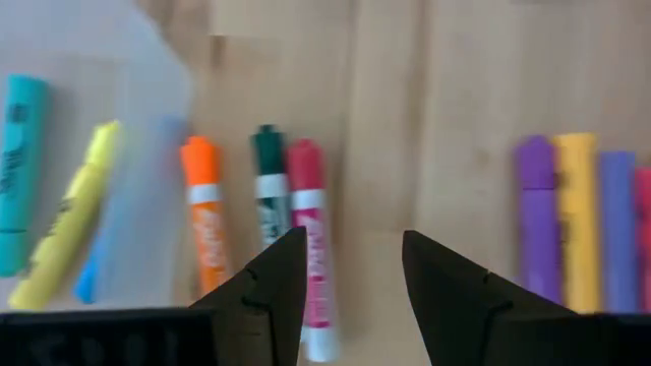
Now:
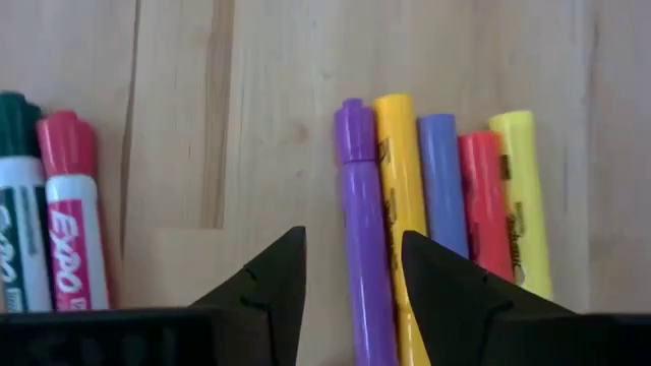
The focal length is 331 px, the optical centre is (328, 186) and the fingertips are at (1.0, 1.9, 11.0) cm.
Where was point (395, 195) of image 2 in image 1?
[572, 219]
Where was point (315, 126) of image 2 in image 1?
[497, 156]
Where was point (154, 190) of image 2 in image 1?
[363, 199]
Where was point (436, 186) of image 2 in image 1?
[611, 214]
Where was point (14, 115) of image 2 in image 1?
[273, 143]
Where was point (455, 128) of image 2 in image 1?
[634, 165]
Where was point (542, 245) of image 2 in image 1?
out of view
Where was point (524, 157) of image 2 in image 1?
out of view
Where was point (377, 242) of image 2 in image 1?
[551, 256]
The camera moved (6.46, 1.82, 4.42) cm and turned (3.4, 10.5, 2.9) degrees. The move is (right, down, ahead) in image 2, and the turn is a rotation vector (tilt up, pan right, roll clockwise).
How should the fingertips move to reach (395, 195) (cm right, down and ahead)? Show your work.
Match in image 1: (572, 219)
Lens distortion: small
With the camera's turn undone = (572, 219) rotated by (-3.4, -10.5, -2.9) degrees = (491, 225)
Disparity in x = 491 - 395 = 96 px
Pixels from centre = 491 - 328 = 163 px
Depth = (focal length * move right - pixels from centre * move ahead) / disparity = (331 * 6.46 - 163 * 4.42) / 96 = (2138.26 - 720.46) / 96 = 1417.8 / 96 = 14.8 cm
Right of the camera = (x - centre x) * depth / focal length = (395 - 328) * 14.8 / 331 = 3.0 cm
Down from the camera = (y - centre y) * depth / focal length = (195 - 186) * 14.8 / 331 = 0.4 cm
Offset = (right, down, depth) - fingertips = (3.0, 0.4, 14.8) - (1.0, 1.9, 11.0) = (2.0, -1.5, 3.8) cm
Between the fingers? no
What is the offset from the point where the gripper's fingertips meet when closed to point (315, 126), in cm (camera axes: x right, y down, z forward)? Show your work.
Match in image 1: (497, 156)
Lens distortion: small
With the camera's turn undone = (497, 156) rotated by (-3.4, -10.5, -2.9) degrees = (425, 171)
Disparity in x = 425 - 315 = 110 px
Pixels from centre = 425 - 328 = 97 px
Depth = (focal length * move right - pixels from centre * move ahead) / disparity = (331 * 6.46 - 97 * 4.42) / 110 = (2138.26 - 428.74) / 110 = 1709.52 / 110 = 15.5 cm
Right of the camera = (x - centre x) * depth / focal length = (315 - 328) * 15.5 / 331 = -0.6 cm
Down from the camera = (y - centre y) * depth / focal length = (126 - 186) * 15.5 / 331 = -2.8 cm
Offset = (right, down, depth) - fingertips = (-0.6, -2.8, 15.5) - (1.0, 1.9, 11.0) = (-1.6, -4.7, 4.5) cm
Between the fingers? no
